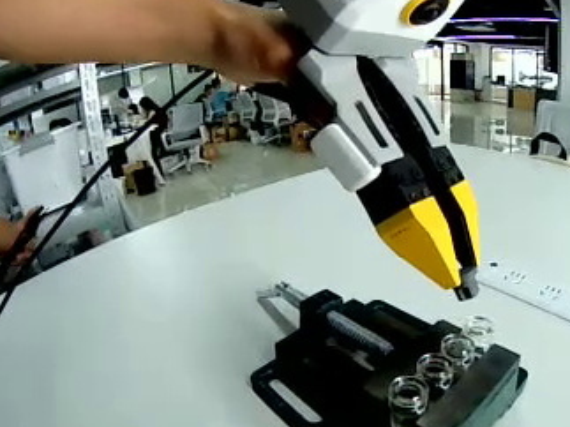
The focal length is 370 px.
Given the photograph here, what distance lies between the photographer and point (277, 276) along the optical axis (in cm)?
40.0

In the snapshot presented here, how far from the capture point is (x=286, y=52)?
185mm

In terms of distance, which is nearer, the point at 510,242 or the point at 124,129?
the point at 510,242

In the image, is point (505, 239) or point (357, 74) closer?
point (357, 74)

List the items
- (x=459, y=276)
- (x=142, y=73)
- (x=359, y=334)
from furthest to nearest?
(x=142, y=73)
(x=359, y=334)
(x=459, y=276)

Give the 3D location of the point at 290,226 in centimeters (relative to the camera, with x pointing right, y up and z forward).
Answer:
(0.7, -1.9, 53.0)

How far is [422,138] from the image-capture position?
0.189 m

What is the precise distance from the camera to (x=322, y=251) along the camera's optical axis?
1.446ft

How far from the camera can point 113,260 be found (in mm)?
527

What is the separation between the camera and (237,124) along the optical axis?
18.191 ft

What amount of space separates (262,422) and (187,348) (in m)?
0.113

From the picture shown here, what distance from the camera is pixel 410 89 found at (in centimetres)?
20.0

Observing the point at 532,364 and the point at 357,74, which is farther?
the point at 532,364

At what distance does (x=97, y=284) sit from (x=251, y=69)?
38.6 cm

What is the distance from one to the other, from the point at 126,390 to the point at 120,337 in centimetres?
8.2

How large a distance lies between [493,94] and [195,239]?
5.685 m

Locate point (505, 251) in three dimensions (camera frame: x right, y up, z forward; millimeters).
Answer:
(251, -38, 372)

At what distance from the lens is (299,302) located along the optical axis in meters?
0.282

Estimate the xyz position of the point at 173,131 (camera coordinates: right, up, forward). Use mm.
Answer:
(-1310, 962, 4139)

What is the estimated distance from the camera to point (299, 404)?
222 mm

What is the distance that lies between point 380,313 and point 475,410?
0.443ft

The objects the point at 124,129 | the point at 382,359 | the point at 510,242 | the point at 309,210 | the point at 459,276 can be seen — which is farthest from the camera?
the point at 124,129

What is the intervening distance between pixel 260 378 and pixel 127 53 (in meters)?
0.236
